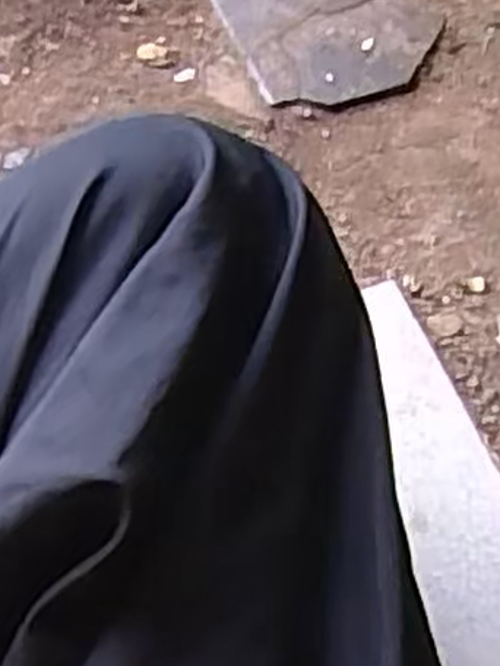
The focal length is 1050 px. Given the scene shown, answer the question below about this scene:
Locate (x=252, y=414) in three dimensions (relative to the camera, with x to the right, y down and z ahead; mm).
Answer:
(1, 24, 310)

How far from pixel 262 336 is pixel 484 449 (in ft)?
0.87

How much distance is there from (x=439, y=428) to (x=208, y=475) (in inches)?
10.91

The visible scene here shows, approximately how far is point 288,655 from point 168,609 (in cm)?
4.3

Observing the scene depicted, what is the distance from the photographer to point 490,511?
0.52m

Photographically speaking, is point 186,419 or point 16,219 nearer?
point 186,419

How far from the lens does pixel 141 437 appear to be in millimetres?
279

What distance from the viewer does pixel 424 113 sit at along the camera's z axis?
683 millimetres

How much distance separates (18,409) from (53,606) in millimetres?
57

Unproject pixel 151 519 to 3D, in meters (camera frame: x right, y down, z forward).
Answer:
(-0.027, 0.050, 0.286)

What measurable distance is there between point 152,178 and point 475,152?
0.38 metres

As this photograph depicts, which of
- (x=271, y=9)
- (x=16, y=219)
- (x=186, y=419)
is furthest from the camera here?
(x=271, y=9)

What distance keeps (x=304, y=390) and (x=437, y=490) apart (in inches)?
8.85

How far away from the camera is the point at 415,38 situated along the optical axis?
71.0 centimetres

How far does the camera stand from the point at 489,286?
2.003ft

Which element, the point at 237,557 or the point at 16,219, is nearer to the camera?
the point at 237,557

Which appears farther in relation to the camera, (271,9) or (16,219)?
(271,9)

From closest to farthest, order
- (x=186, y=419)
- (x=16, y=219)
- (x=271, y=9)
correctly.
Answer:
1. (x=186, y=419)
2. (x=16, y=219)
3. (x=271, y=9)

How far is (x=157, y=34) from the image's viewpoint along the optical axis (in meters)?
0.73

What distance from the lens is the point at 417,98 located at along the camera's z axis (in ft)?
2.26

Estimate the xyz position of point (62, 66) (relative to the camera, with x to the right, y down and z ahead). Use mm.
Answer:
(-130, -185, 717)

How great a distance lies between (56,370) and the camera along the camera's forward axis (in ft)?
0.99

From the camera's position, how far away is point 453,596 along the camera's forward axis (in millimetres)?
505
